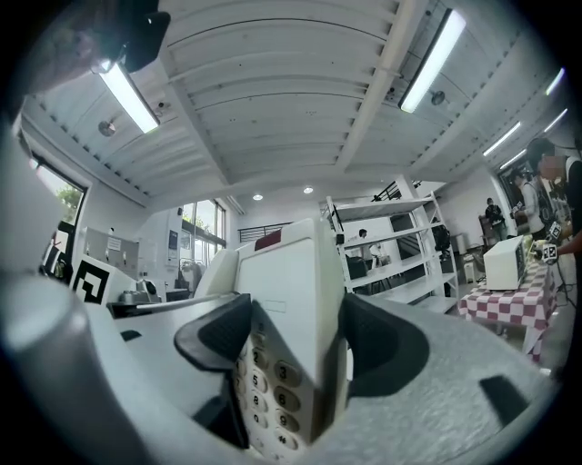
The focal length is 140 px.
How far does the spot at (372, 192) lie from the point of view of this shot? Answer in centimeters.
684.5 cm

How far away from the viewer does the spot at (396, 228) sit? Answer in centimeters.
572.9 cm

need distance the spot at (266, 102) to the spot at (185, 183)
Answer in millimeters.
1955 mm

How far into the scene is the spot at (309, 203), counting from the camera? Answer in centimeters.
799.2 cm

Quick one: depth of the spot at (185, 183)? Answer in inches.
80.0 in

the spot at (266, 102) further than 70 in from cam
no

